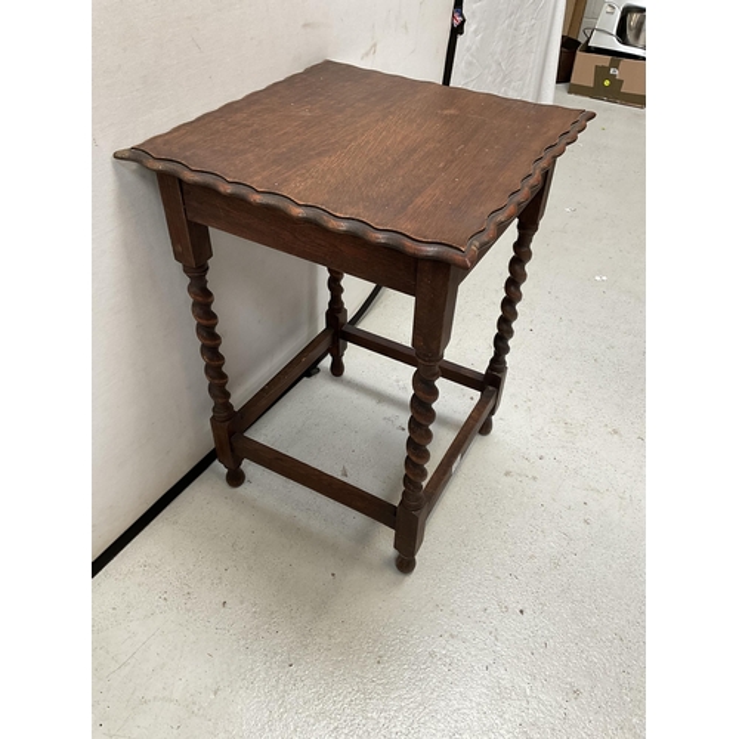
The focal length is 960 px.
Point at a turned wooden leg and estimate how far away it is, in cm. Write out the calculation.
Position in the image: (421, 401)
Edge pixels: (404, 572), (439, 265)
Size in pixels = √((439 - 404)² + (572 - 265)²) = 309 px
True size ≈ 55.1 cm
Depth = focal length · true size / size in pixels = 960 · 55.1 / 309 = 171.2 cm
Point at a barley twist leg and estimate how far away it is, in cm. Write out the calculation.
Position in the image: (213, 370)
Edge pixels: (195, 266), (234, 485)
Size in pixels = √((234 - 195)² + (485 - 266)²) = 222 px
True size ≈ 45.9 cm
Depth = focal length · true size / size in pixels = 960 · 45.9 / 222 = 198.5 cm
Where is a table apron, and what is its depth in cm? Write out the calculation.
Position in the image: (300, 238)
Edge pixels: (182, 191), (413, 277)
Size in pixels = √((413 - 182)² + (277 - 191)²) = 246 px
True size ≈ 42.5 cm
Depth = focal length · true size / size in pixels = 960 · 42.5 / 246 = 165.9 cm
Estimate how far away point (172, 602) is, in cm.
200.0
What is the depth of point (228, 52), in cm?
184.2
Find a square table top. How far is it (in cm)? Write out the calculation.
Position in the image: (373, 154)
Edge pixels: (116, 154), (550, 163)
Size in pixels = √((550 - 116)² + (163 - 154)²) = 434 px
True size ≈ 78.2 cm
Depth = focal length · true size / size in pixels = 960 · 78.2 / 434 = 173.0 cm
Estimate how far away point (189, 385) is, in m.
2.128
